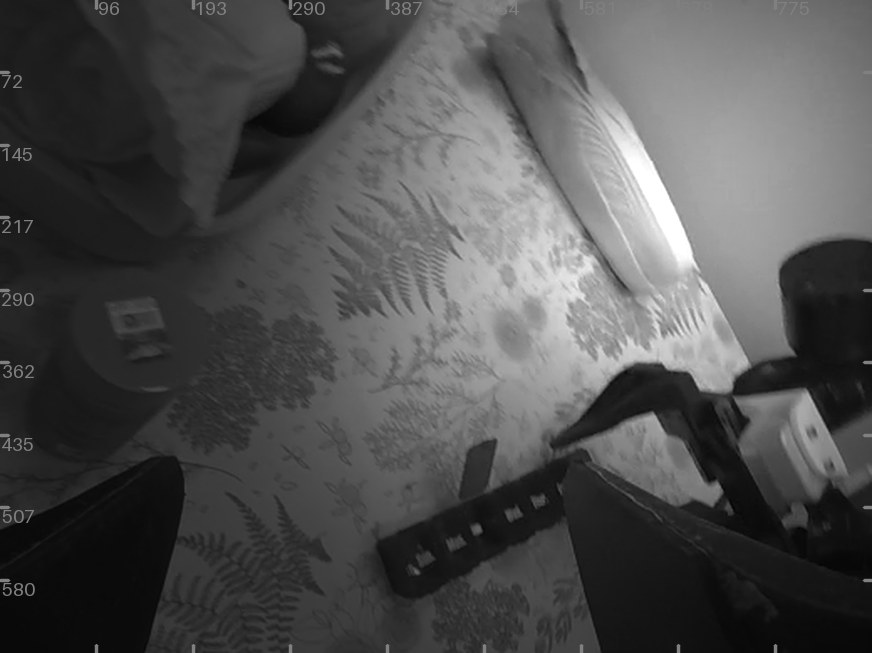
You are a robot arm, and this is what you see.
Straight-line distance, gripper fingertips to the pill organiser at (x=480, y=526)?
about 281 millimeters
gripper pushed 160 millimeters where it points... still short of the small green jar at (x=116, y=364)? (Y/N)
N
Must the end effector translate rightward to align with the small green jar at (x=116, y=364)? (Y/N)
N
